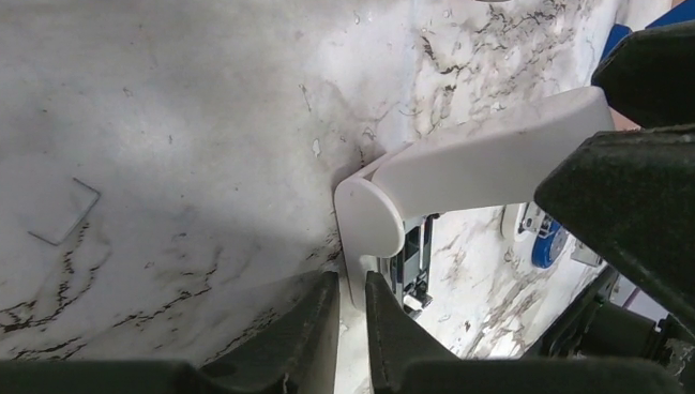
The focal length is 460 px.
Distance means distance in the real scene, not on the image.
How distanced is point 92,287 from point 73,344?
13 millimetres

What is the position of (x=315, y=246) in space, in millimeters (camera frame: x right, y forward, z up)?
(-10, 141, -15)

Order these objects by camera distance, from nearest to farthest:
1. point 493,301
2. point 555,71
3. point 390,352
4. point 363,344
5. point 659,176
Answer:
1. point 659,176
2. point 390,352
3. point 363,344
4. point 555,71
5. point 493,301

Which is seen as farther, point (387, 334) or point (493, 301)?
point (493, 301)

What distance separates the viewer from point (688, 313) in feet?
0.21

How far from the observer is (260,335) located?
92 millimetres

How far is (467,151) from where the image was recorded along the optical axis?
0.328 ft

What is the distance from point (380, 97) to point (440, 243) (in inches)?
3.21

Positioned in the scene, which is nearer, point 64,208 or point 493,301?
point 64,208

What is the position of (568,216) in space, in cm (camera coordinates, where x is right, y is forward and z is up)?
(3.5, 7.1, -0.3)

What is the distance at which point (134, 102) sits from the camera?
0.09 metres

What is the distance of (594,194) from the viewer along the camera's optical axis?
0.07 meters

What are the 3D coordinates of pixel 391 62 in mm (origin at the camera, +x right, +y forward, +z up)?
(13, 140, 40)

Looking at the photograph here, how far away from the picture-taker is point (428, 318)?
0.702 ft

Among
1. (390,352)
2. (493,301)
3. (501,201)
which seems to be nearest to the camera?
(390,352)

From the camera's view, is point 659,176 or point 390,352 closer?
point 659,176

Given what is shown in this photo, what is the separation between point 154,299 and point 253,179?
0.118 feet

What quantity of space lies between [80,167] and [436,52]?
110 millimetres

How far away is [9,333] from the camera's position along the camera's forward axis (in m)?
0.09

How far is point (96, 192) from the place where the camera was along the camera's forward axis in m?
0.09

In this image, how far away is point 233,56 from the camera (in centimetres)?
10.3

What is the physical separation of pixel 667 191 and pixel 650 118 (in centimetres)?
4.4

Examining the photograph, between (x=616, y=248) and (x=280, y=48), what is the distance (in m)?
0.08
